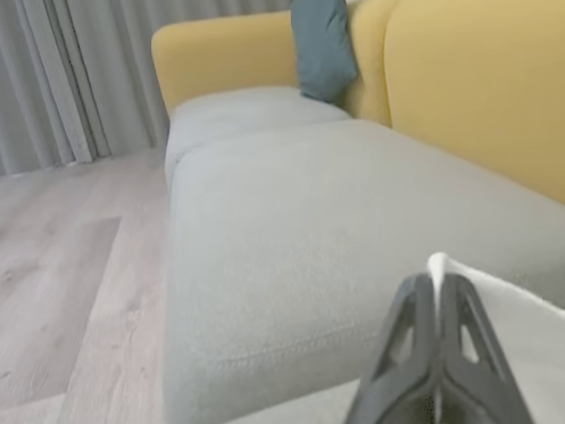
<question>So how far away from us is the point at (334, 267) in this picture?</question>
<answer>643mm</answer>
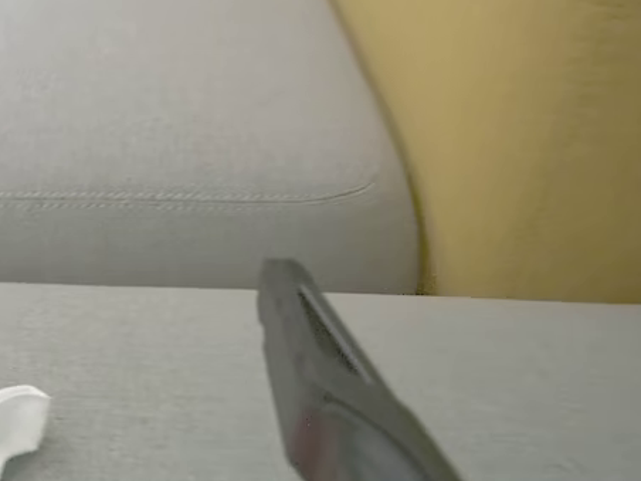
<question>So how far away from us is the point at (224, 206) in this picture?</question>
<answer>481mm</answer>
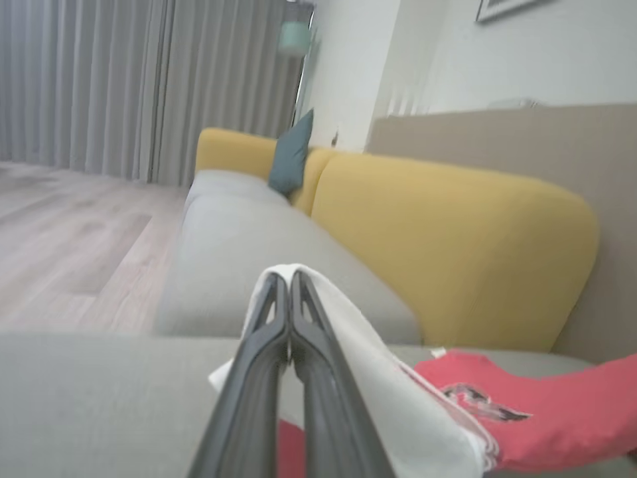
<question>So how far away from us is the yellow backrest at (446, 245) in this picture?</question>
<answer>774mm</answer>
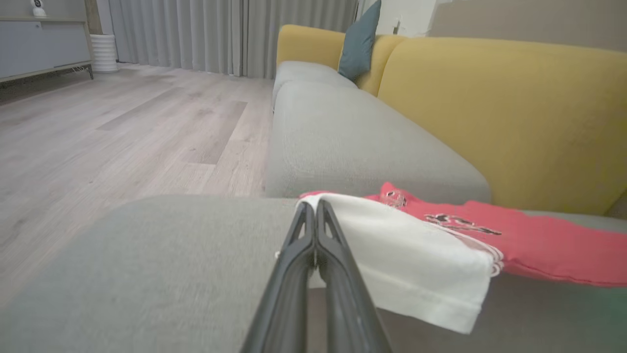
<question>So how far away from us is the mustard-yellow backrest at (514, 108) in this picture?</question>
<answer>604mm</answer>
